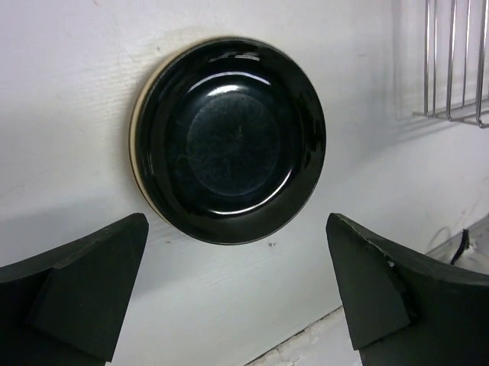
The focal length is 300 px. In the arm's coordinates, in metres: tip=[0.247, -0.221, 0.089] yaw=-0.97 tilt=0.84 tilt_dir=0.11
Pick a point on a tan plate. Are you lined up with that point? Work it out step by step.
Tan plate: at (133, 146)
Spot straight below the gripper: (190, 194)
Gap right in the picture: about -0.037 m
Gap up in the picture: about 0.036 m
Picture right, in the arm's axes = (cos(yaw), sin(yaw)) = (cos(-0.97), sin(-0.97)) = (0.565, -0.825)
Picture up, in the arm's axes = (-sin(yaw), cos(yaw)) = (0.825, 0.565)
Move = gap right * picture right + gap up * picture up = -0.037 * (0.565, -0.825) + 0.036 * (0.825, 0.565) = (0.009, 0.051) m
New position = tip + move = (0.247, -0.221) + (0.009, 0.051) = (0.256, -0.170) m
Length of the move = sqrt(0.009^2 + 0.051^2) = 0.052 m
Lined up (within 0.02 m)? 0.052 >= 0.02, so no
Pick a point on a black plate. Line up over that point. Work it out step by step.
Black plate: at (230, 140)
Spot straight below the gripper: (190, 194)
Gap right in the picture: about 0.032 m
Gap up in the picture: about 0.038 m
Picture right, in the arm's axes = (cos(yaw), sin(yaw)) = (cos(-0.97), sin(-0.97)) = (0.565, -0.825)
Picture up, in the arm's axes = (-sin(yaw), cos(yaw)) = (0.825, 0.565)
Move = gap right * picture right + gap up * picture up = 0.032 * (0.565, -0.825) + 0.038 * (0.825, 0.565) = (0.049, -0.005) m
New position = tip + move = (0.247, -0.221) + (0.049, -0.005) = (0.296, -0.226) m
Length of the move = sqrt(0.049^2 + (-0.005)^2) = 0.049 m
Already lined up (within 0.02 m)? 0.049 >= 0.02, so no
